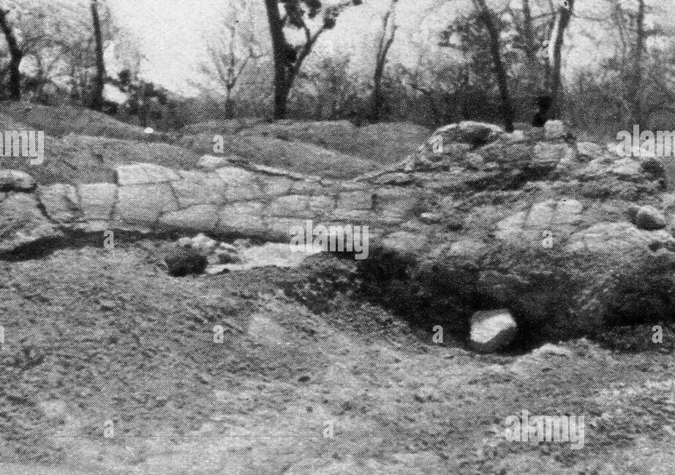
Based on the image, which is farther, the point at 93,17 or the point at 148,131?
the point at 93,17

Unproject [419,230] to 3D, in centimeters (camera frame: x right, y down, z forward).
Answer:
(67, -6, 595)

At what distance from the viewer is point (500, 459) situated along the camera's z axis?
157 inches

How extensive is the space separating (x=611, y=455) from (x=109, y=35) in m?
7.76

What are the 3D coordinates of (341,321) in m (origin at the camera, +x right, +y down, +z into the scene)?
(0.03, 0.63, 5.38)

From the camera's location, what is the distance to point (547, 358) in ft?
16.0

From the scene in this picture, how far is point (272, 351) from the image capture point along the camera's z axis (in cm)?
496

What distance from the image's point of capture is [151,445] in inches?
160

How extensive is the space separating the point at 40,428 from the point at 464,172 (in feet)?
13.1

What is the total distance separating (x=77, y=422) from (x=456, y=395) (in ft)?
7.66

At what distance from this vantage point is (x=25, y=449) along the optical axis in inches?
158

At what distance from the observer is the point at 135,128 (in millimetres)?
8002

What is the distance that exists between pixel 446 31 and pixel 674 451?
668cm

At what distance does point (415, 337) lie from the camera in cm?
538

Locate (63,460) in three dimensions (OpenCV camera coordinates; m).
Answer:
(-1.52, 1.24, 3.93)

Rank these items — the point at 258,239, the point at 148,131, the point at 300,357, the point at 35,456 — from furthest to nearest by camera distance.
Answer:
1. the point at 148,131
2. the point at 258,239
3. the point at 300,357
4. the point at 35,456

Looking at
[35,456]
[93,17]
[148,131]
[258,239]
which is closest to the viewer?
[35,456]

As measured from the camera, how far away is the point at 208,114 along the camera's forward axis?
11.8 meters

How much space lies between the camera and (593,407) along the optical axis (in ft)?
14.4

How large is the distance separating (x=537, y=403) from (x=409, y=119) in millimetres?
5514

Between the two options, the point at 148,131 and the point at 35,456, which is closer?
the point at 35,456

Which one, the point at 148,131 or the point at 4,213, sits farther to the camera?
the point at 148,131

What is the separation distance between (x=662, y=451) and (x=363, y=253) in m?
2.65
